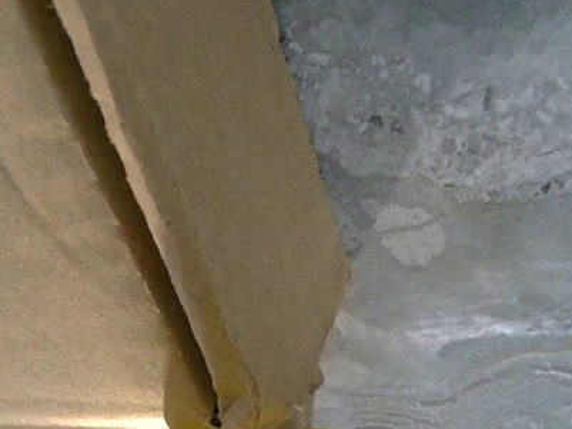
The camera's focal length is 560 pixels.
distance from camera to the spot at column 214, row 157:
7.8 centimeters
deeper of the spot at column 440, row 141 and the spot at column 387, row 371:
the spot at column 387, row 371
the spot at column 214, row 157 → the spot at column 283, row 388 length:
3.7 centimeters
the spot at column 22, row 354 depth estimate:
9.9 centimeters
